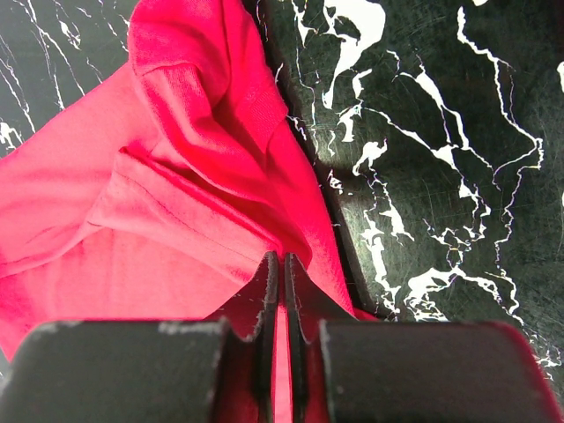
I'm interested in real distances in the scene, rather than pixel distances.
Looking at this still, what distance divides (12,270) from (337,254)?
0.386m

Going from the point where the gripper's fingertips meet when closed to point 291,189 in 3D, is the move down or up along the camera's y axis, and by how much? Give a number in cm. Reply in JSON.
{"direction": "up", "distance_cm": 3.3}

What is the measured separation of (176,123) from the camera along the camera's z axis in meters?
0.161

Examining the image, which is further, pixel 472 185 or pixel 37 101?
pixel 37 101

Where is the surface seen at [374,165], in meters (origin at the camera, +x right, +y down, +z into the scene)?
(0.045, -0.026, 0.176)

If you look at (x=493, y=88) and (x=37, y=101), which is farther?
(x=37, y=101)

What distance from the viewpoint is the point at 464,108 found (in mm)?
149

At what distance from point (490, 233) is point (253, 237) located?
0.115 metres

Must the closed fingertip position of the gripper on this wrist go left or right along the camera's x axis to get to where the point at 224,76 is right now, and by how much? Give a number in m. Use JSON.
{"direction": "left", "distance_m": 0.028}

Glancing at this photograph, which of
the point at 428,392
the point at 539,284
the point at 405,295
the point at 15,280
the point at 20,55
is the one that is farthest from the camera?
the point at 15,280

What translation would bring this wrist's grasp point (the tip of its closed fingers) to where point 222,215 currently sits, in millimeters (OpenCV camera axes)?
(-30, -19, 27)

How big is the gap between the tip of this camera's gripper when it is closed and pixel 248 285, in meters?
0.045

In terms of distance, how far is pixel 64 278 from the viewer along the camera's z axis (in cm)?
35.6

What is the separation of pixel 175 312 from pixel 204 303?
0.122 feet

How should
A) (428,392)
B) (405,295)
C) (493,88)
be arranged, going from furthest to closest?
1. (405,295)
2. (493,88)
3. (428,392)

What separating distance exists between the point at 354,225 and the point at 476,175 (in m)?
0.066

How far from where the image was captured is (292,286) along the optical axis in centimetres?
10.6

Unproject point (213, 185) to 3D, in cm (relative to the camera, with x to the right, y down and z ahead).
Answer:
(-3.7, -1.6, 18.0)

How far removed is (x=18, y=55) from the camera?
25.8cm

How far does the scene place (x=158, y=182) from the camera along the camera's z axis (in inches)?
7.99

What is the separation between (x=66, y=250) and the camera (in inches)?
12.83

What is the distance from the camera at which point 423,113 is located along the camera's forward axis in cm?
15.7

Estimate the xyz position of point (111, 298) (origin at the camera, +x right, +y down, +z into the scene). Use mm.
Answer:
(-168, 80, 330)

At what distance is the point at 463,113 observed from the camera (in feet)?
0.493

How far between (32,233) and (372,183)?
0.339m

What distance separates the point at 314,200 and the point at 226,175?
0.159 feet

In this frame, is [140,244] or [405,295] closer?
[405,295]
